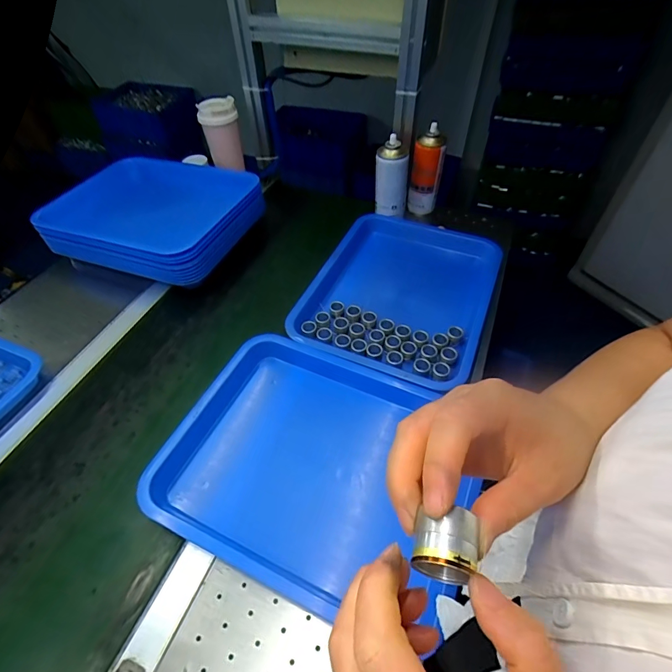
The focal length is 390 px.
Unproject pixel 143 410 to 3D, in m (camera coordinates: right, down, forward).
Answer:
(-0.290, 0.113, 0.595)

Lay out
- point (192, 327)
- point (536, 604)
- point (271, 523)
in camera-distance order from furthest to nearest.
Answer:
1. point (192, 327)
2. point (271, 523)
3. point (536, 604)

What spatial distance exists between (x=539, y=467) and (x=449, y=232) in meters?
0.700

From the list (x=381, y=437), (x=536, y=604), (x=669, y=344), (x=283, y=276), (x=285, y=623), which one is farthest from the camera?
(x=283, y=276)

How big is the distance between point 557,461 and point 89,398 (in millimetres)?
640

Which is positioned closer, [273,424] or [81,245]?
[273,424]

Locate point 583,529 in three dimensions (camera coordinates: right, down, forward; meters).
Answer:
(0.117, 0.092, 0.187)

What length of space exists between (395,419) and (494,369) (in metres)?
0.746

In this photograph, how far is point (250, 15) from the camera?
2.517ft

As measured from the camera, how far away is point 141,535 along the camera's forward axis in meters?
0.479

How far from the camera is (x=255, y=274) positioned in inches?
31.75

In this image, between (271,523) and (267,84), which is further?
(267,84)

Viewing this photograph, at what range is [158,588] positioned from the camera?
0.445m

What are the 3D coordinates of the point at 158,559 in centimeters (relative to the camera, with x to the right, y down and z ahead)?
(-20.9, 26.3, 46.3)

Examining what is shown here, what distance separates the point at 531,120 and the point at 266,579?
183.5 centimetres

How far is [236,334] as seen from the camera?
679 mm

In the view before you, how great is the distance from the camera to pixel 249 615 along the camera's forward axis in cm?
42.2

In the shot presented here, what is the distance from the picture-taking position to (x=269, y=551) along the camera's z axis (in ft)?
1.509

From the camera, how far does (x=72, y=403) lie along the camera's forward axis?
600mm

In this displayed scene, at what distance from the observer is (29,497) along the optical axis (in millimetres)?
516

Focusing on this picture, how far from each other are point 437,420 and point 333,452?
39.7 cm

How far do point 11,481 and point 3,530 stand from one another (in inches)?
2.53

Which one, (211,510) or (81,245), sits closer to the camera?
(211,510)
